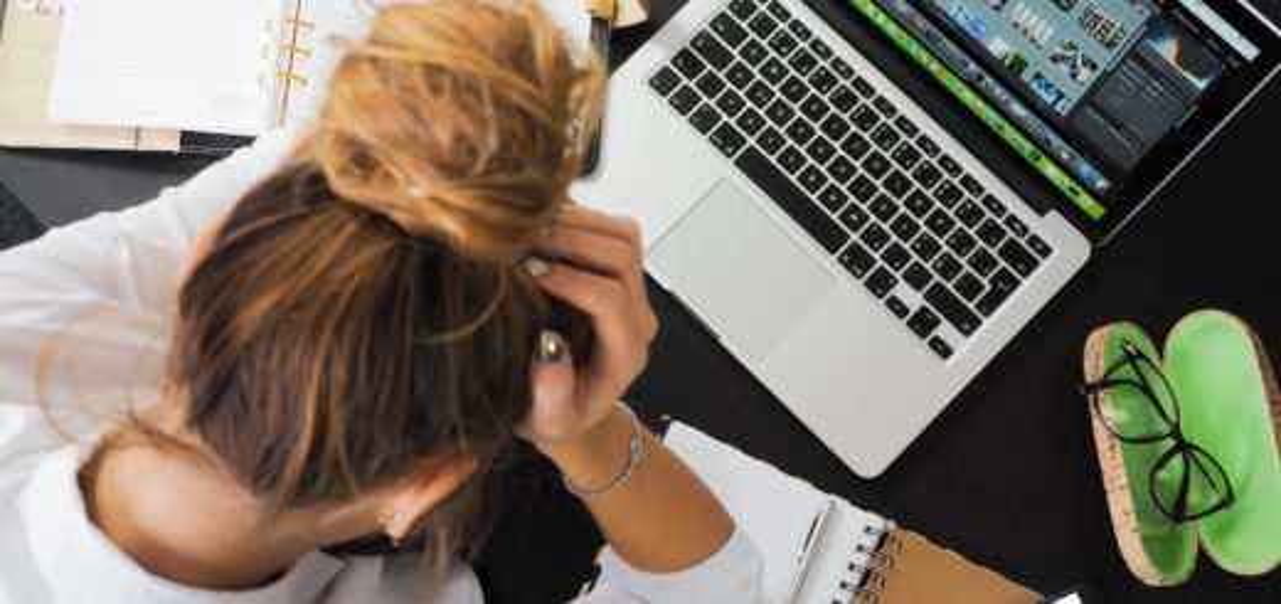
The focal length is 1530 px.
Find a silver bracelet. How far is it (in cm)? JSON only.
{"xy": [622, 474], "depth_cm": 91.4}
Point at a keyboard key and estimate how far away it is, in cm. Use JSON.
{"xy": [792, 200], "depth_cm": 104.4}
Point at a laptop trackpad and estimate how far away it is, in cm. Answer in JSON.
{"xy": [740, 269], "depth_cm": 103.6}
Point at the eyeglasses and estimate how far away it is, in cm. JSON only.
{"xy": [1154, 425], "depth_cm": 102.5}
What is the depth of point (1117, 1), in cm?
91.0
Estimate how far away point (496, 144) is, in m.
0.648
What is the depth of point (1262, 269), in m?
1.073
